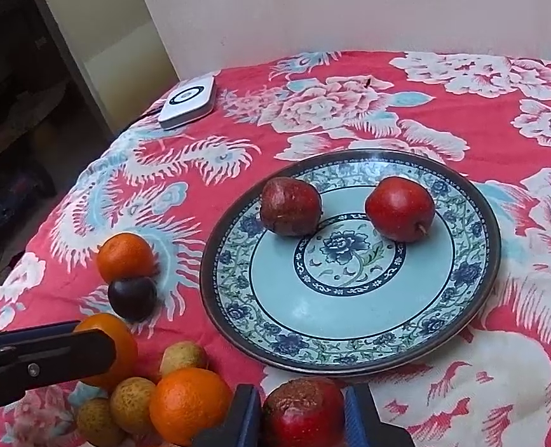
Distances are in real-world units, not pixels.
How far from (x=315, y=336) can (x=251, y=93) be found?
1.033 ft

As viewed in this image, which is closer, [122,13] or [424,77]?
[424,77]

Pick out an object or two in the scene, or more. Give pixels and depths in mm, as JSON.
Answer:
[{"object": "red apple", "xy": [304, 419], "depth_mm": 110}, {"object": "plate", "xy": [457, 313], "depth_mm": 142}]

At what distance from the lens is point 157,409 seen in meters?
0.131

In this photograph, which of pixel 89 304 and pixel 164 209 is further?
pixel 164 209

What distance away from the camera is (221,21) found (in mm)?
446

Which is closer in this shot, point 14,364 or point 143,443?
point 14,364

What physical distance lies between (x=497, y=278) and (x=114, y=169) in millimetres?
345

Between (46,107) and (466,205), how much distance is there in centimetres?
297.4

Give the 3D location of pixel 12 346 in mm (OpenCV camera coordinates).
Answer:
(-98, 40, 115)

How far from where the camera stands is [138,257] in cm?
21.9

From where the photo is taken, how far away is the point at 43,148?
2370 mm

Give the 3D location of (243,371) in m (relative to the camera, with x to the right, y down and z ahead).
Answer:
(-0.015, 0.065, 0.163)

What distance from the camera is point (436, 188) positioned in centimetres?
20.4

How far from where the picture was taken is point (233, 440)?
0.272ft

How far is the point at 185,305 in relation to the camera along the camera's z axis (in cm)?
20.5

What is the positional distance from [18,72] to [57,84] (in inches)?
20.47

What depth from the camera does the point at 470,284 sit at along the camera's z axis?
0.499 ft
